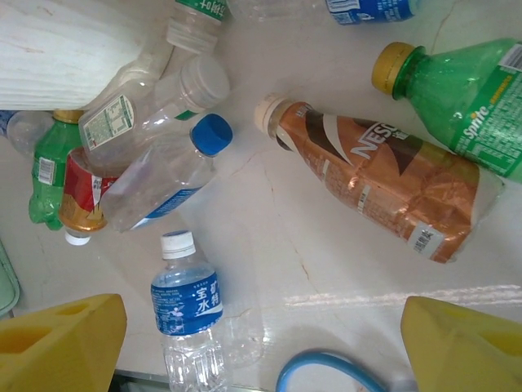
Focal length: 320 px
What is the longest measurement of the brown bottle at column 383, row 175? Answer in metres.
0.160 m.
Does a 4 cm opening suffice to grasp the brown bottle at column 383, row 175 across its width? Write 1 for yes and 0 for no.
0
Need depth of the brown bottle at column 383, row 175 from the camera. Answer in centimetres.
17.5 cm.
